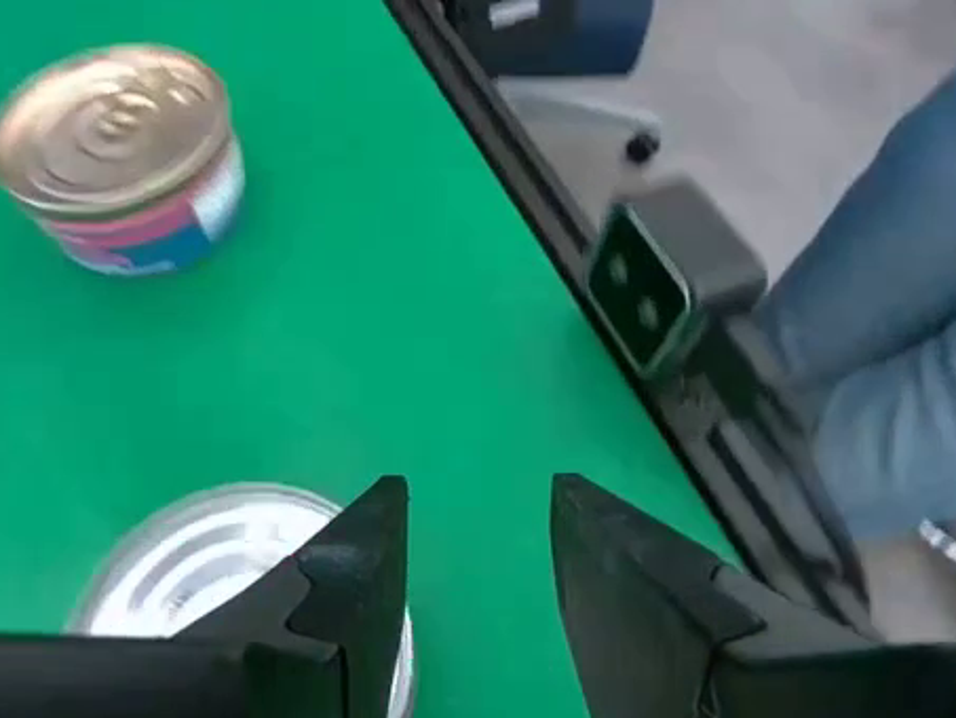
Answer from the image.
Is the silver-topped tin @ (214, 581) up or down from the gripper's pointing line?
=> down
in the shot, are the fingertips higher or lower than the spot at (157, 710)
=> higher
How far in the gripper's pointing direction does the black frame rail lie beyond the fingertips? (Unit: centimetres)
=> roughly 17.6 centimeters
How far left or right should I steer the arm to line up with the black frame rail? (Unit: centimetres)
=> right by 3.8 centimeters
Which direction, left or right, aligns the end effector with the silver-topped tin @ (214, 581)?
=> left
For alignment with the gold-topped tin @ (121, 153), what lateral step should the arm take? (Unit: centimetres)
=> left by 11.4 centimeters
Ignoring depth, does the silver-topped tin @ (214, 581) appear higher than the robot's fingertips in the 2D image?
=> no
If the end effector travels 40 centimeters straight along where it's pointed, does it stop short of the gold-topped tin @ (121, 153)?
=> no
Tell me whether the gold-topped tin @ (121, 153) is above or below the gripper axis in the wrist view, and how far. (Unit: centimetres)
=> up by 5.1 centimeters
